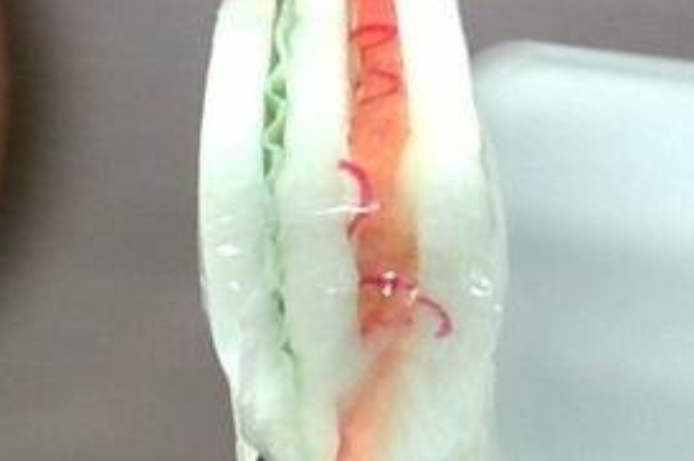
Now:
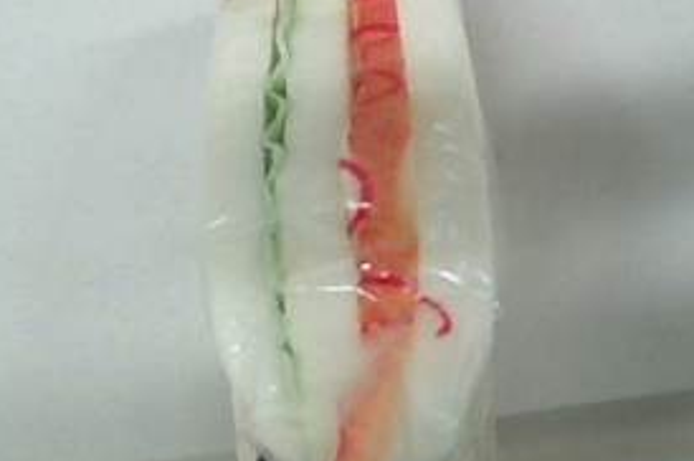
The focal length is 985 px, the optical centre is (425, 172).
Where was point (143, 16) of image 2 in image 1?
out of view
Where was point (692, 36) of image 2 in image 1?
out of view
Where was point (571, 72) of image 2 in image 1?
out of view
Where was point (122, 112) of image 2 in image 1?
out of view
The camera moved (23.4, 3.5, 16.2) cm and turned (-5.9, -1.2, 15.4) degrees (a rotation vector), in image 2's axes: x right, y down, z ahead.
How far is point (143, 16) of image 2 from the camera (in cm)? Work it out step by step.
In image 1: out of view, so can't triangulate
Depth by eye ≈ 25.2 cm
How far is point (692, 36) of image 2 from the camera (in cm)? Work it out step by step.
In image 1: out of view, so can't triangulate
Depth by eye ≈ 25.3 cm
